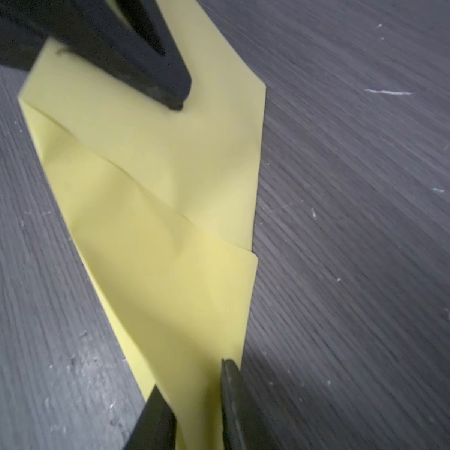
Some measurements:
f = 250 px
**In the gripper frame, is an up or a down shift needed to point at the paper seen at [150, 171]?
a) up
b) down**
a

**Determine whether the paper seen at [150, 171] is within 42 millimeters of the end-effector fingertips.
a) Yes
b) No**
b

